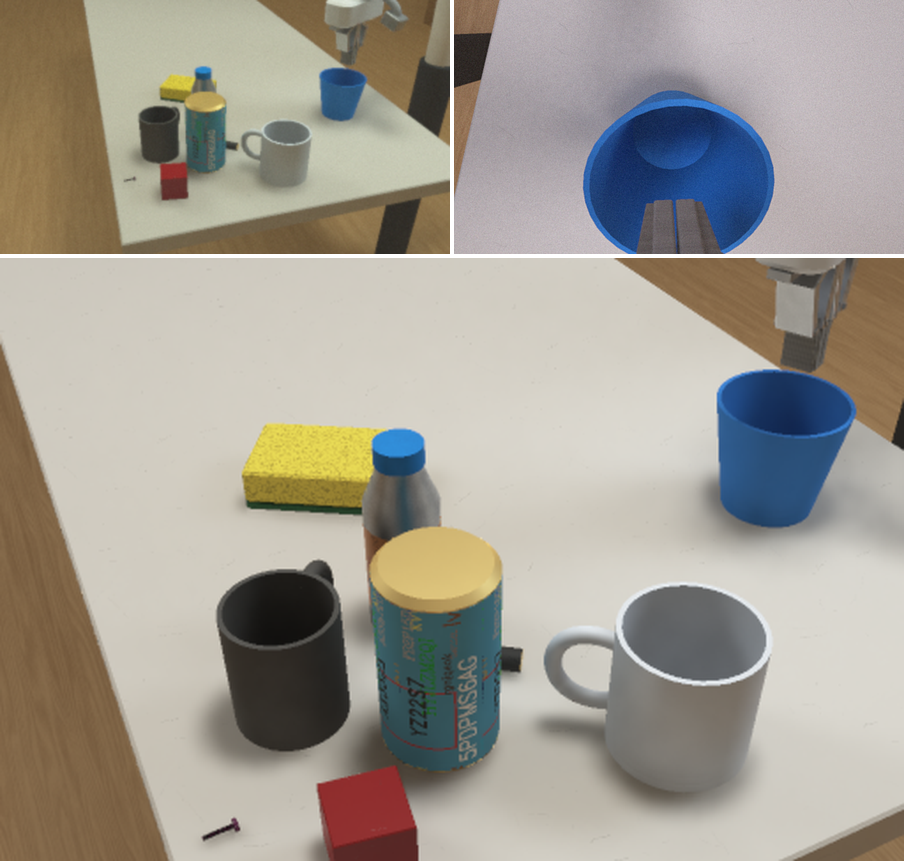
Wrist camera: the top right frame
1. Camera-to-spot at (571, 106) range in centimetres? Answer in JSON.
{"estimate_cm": 20}
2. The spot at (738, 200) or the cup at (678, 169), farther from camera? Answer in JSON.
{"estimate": "cup at (678, 169)"}
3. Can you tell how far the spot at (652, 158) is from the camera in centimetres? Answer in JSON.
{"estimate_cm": 21}
